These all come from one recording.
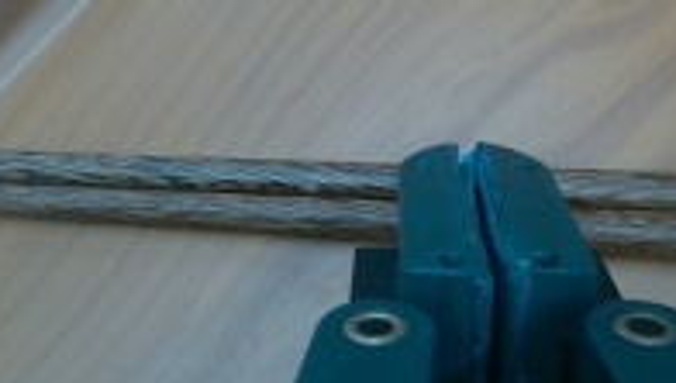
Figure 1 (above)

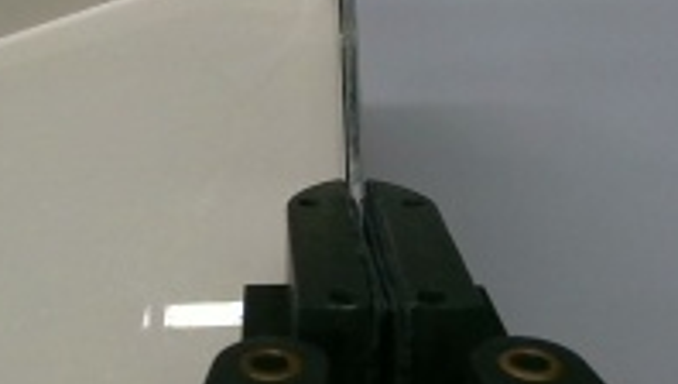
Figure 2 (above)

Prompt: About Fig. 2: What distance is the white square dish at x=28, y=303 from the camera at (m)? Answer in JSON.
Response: {"result_m": 0.147}

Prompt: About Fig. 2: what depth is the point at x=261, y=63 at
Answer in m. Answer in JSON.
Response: {"result_m": 0.149}

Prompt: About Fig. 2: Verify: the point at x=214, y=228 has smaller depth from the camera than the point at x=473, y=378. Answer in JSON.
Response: {"result": false}

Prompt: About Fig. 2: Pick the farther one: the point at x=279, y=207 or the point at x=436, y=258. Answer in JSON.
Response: {"result": "point at x=279, y=207"}

